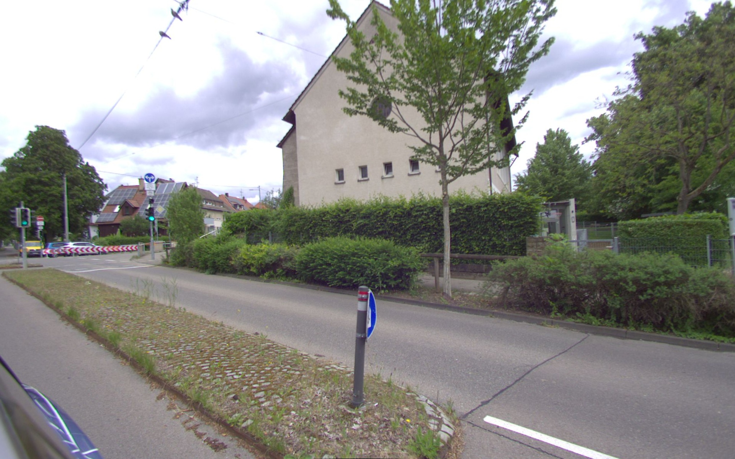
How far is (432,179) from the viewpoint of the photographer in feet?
71.2

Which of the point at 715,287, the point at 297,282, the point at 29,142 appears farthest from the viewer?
the point at 29,142

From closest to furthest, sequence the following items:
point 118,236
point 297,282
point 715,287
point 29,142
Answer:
point 715,287, point 297,282, point 118,236, point 29,142

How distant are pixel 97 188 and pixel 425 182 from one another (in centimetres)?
5857

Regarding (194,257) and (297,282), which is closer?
(297,282)

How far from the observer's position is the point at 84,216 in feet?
206

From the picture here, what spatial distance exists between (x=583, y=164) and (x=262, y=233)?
40425 millimetres

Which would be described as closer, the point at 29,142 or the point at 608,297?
the point at 608,297

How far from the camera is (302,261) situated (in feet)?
35.3

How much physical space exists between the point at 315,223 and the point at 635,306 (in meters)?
12.5

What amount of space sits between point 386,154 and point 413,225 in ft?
35.7

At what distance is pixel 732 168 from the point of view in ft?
77.3

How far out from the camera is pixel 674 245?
8.35 m

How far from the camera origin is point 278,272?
1201 centimetres

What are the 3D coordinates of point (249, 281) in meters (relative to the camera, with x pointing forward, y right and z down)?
(12.96, -3.81, 1.76)

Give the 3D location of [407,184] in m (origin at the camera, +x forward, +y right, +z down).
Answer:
(22.30, 2.66, -2.45)

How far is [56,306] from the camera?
25.0 ft

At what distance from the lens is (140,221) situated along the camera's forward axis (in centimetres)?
4908

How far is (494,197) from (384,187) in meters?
12.1

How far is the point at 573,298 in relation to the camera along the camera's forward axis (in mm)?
6310

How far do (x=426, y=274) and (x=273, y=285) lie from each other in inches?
203

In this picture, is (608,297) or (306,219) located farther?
(306,219)

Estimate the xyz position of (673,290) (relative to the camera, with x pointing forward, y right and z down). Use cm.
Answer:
(514, 420, 81)
